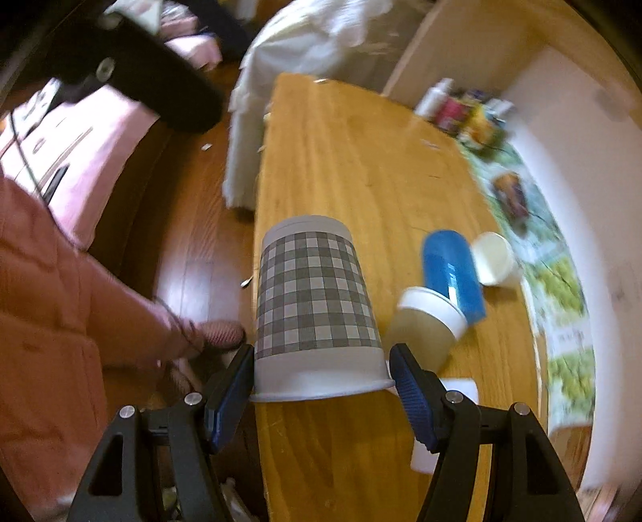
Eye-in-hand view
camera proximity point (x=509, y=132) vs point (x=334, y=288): Point (x=334, y=288)
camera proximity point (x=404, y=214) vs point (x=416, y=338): Point (x=416, y=338)
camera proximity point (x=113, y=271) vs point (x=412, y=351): Point (x=412, y=351)
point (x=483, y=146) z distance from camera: 474 millimeters
